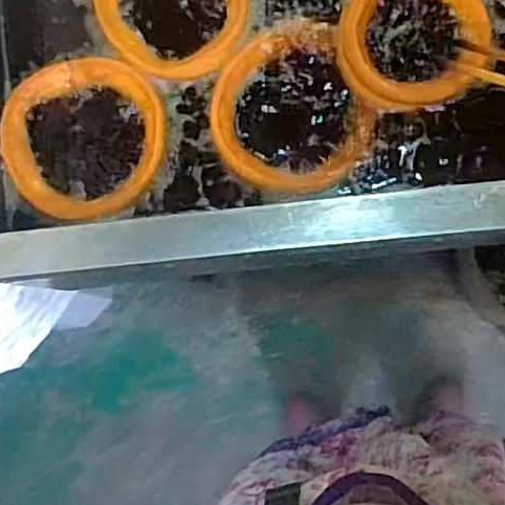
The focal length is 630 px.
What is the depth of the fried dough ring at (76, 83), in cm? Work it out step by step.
Edges: (0, 140), (166, 140)
Real size: about 17.2 cm
Size in the image = 166 - 0 = 166 px
Distance = focal length * real size / size in the image = 630 * 17.2 / 166 = 65.3 cm
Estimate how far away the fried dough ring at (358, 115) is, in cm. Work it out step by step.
Edges: (295, 20), (293, 195)
Real size: about 17.3 cm
Size in the image = sqrt((295 - 293)^2 + (195 - 20)^2) = 175 px
Distance = focal length * real size / size in the image = 630 * 17.3 / 175 = 62.3 cm
